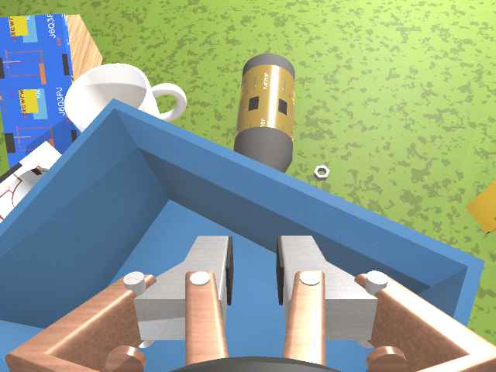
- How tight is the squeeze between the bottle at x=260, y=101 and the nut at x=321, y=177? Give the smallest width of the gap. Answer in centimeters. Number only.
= 2.5
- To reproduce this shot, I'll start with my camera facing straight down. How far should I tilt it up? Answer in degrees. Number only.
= 28
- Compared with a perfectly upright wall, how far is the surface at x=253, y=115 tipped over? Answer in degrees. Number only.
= 71
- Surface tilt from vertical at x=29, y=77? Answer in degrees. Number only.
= 53
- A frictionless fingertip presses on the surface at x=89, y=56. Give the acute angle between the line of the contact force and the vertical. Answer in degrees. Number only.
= 90
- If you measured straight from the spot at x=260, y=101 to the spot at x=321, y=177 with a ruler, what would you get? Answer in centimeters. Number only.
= 9.0
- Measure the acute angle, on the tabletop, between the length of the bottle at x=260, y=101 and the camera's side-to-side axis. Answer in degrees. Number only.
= 85
